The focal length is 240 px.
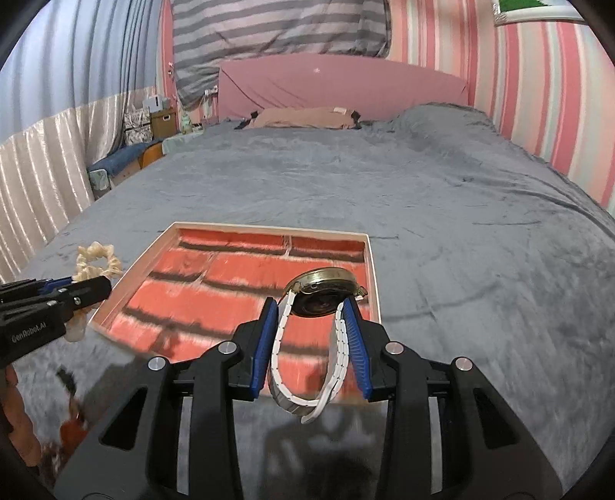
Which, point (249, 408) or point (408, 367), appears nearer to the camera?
point (408, 367)

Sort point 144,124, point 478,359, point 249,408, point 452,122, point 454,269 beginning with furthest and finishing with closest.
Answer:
point 144,124, point 452,122, point 454,269, point 478,359, point 249,408

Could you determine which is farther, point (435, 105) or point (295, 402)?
point (435, 105)

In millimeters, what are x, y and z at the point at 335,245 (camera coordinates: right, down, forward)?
(42, 1, 357)

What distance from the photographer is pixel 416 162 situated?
31.03 inches

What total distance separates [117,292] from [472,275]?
52.1 centimetres

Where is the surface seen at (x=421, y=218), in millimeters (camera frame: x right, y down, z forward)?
(236, -54, 453)

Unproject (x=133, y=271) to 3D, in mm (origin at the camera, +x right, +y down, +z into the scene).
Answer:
(-254, 39, 276)

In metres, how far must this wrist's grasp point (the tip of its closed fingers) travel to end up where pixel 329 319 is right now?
0.142

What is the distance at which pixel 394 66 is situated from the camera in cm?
131.1

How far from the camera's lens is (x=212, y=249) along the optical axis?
365 millimetres

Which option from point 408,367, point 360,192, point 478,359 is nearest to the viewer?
point 408,367

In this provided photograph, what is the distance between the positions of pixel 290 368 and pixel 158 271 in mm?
252

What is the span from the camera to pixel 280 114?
4.810 feet

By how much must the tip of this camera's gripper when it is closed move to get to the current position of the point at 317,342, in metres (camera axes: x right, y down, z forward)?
(0.009, 0.066, 0.107)

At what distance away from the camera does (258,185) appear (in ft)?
1.891

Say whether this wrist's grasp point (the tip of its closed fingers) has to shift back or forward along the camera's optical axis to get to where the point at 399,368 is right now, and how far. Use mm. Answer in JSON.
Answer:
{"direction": "back", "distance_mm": 66}

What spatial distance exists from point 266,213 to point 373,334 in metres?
0.403

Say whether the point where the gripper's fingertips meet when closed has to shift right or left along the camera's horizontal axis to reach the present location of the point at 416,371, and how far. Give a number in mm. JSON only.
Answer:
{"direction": "right", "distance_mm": 32}

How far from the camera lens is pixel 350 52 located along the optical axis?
133.2 cm

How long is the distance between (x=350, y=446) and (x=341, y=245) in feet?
0.890

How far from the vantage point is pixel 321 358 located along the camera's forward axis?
0.220 meters

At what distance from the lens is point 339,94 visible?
1464 mm

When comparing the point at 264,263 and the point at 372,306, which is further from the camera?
the point at 264,263

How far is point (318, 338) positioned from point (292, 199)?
0.336 metres

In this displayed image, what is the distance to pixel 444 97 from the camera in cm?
132.6

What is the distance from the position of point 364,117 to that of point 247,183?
1331mm
